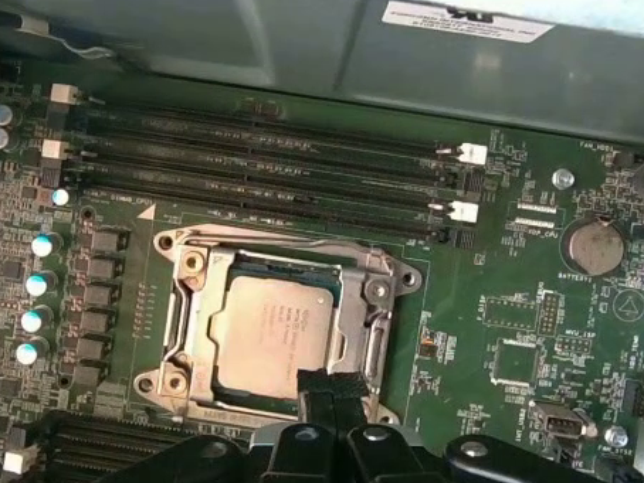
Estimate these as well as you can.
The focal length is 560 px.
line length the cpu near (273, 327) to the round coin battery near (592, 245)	0.124 m.
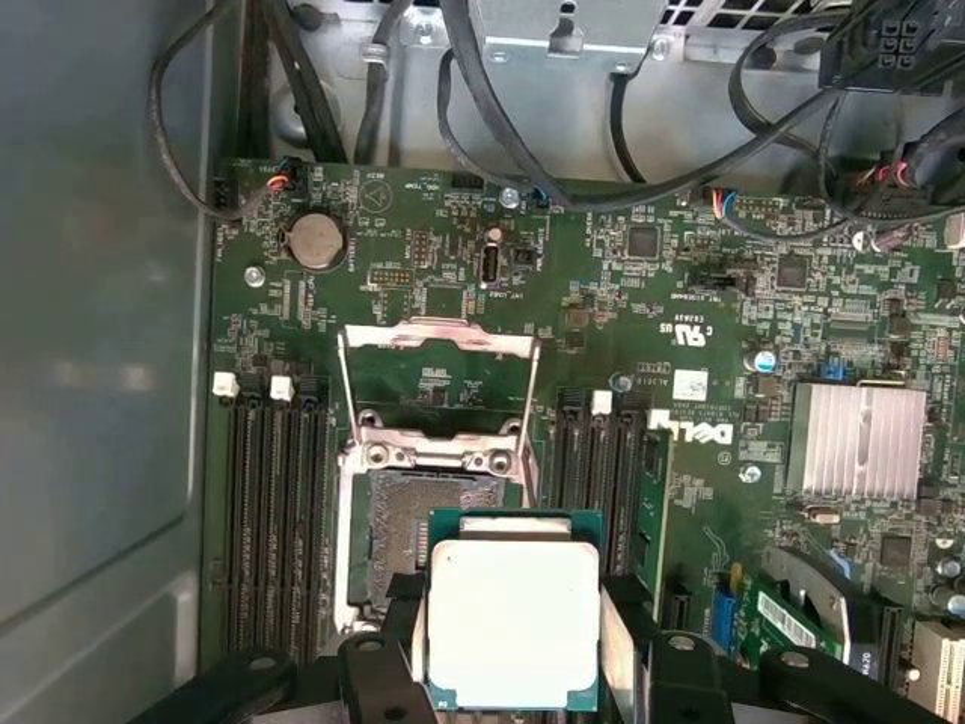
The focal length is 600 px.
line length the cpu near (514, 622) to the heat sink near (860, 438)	0.162 m.
